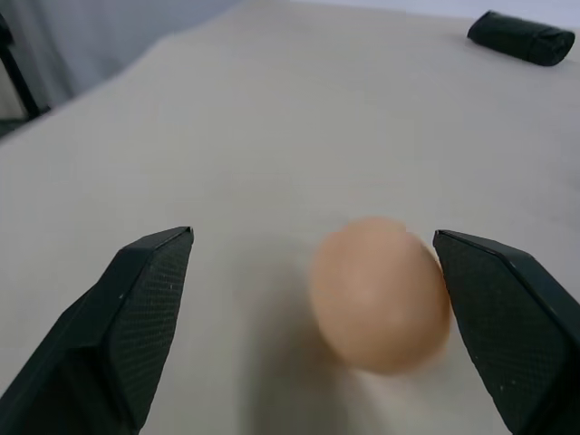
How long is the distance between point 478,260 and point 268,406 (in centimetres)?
7.0

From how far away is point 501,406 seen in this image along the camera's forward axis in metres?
0.071

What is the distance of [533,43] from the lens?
0.392 m

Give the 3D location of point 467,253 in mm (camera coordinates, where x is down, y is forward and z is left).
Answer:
(8, 85, -42)

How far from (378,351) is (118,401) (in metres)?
0.062

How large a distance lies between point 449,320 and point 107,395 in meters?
0.082

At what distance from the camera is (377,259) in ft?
0.330

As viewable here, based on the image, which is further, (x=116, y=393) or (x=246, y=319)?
(x=246, y=319)

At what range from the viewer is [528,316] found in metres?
0.064

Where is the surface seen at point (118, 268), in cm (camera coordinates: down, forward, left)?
(1.0, 7.0, 3.4)

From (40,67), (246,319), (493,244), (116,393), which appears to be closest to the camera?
(116,393)

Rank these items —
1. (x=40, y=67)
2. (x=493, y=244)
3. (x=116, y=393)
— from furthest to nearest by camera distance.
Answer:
1. (x=40, y=67)
2. (x=493, y=244)
3. (x=116, y=393)

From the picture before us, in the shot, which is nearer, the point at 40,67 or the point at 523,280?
the point at 523,280

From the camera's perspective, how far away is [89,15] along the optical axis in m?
0.881

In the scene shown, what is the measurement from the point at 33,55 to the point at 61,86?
4.08 inches

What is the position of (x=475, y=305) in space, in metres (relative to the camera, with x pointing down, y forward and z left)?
(0.020, 0.080, -0.042)

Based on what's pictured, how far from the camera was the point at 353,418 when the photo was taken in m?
0.101

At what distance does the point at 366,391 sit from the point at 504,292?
0.056 metres

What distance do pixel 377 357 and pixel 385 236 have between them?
0.112ft

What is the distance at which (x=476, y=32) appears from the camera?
1.493 ft

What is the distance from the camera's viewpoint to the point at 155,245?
0.259 ft

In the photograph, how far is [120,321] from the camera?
0.199 feet

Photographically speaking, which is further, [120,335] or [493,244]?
[493,244]
